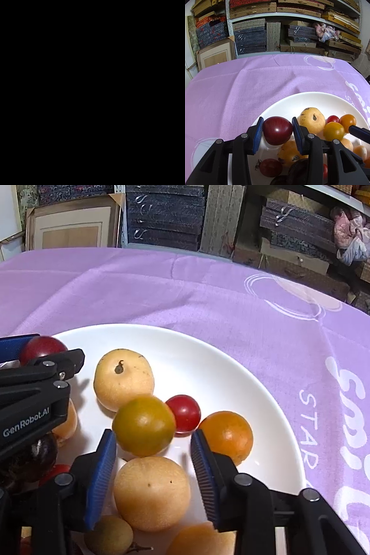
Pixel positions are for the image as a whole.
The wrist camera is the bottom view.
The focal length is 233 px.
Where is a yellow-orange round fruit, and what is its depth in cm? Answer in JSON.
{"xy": [144, 425], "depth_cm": 13.3}
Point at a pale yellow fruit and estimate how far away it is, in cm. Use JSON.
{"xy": [124, 379], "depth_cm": 15.7}
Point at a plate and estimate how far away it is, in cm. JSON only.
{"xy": [194, 341], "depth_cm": 19.0}
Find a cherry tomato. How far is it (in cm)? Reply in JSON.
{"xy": [184, 413], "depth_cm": 15.3}
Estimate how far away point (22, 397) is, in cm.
8.6
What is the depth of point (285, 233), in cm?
75.8
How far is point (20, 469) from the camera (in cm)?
10.6
